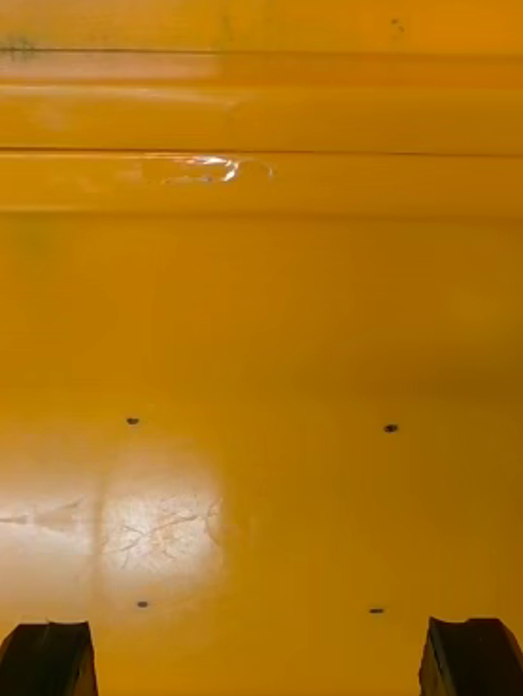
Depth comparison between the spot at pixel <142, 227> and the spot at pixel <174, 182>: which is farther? The spot at pixel <142, 227>
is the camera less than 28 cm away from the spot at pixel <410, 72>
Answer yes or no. Yes
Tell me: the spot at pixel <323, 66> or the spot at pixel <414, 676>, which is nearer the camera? The spot at pixel <323, 66>
